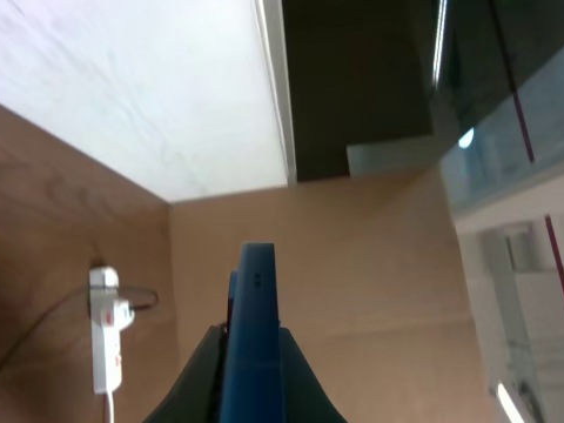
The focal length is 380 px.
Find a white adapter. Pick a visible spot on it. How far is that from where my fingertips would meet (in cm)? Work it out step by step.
Where the fingertips would meet: pixel (249, 347), depth ~ 9.5 cm
White adapter: pixel (113, 316), depth ~ 62.8 cm
Forward = object depth - fingertip depth = 62.8 - 9.5 = 53.3 cm
Right of the fingertips ~ -23.0 cm
Down from the fingertips ~ 13.9 cm
Total distance = sqrt(forward**2 + right**2 + down**2) = sqrt(53.3**2 + (-23.0)**2 + 13.9**2) = 59.7 cm
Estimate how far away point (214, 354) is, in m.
0.076
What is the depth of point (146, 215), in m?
0.952
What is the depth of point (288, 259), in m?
1.030
